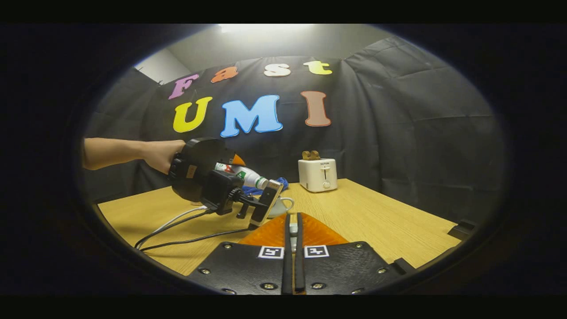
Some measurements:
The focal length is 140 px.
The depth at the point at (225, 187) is 19.0 cm.
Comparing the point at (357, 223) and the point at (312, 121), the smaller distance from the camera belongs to the point at (357, 223).
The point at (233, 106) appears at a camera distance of 68.7 cm.
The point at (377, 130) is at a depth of 62.9 cm.
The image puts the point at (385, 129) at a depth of 56.9 cm.
